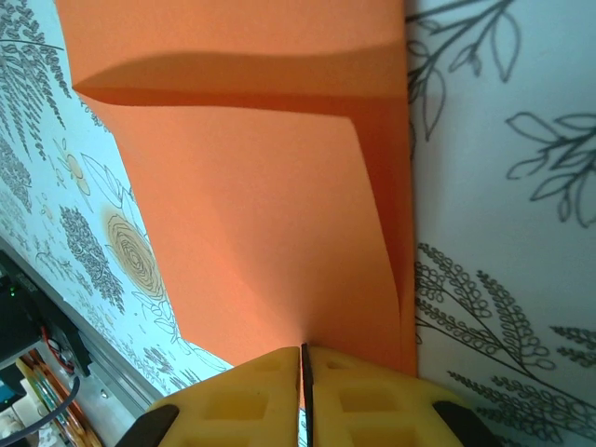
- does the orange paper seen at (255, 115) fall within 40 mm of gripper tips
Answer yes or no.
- No.
